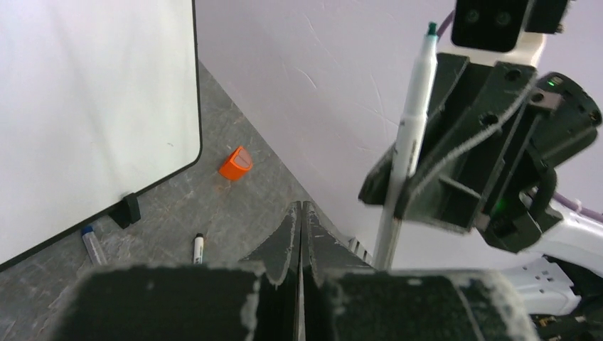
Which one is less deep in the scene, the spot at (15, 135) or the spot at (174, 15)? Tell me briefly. Should be the spot at (15, 135).
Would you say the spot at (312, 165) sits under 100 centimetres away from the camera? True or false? true
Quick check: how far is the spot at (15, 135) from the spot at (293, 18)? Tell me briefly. About 58.2 centimetres apart.
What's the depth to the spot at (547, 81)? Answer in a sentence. It's roughly 23.4 centimetres from the lens.
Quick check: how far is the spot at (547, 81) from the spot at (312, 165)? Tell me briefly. ~54.0 centimetres
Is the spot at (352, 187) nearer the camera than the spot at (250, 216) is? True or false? false
